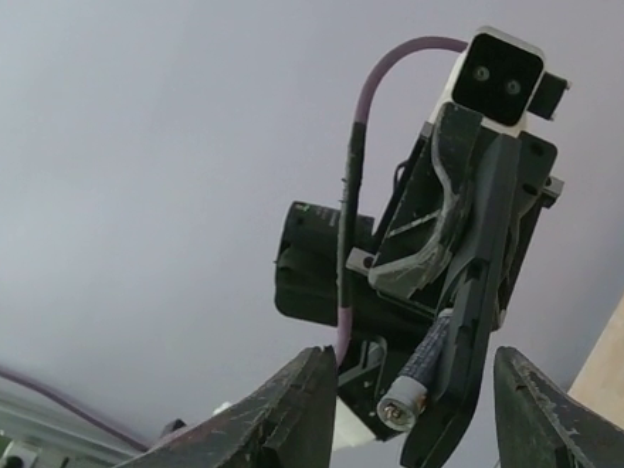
Q1. How far is the surface at (251, 326) from me, looking through this camera (cm)? Reply in plain English.
A1. Around 79.1 cm.

Q2. Depth estimate for the surface at (231, 316), please. Answer in cm. Reply in plain English.
A2. 79.0 cm or so.

Q3. From where this photo was taken, how far away is the surface at (254, 294) (cm)? Reply in plain English.
A3. Roughly 78.1 cm from the viewpoint.

Q4. camera to the surface at (533, 247) distance pls
Answer in cm. Reply in plain English.
A4. Looks like 74.3 cm.

Q5. depth from camera for the surface at (260, 115)
Answer in cm. Reply in plain English.
A5. Its depth is about 73.7 cm.

Q6. From the viewpoint of this shot, is the surface at (231, 158) under 60 cm away? (yes/no)
A6. No.

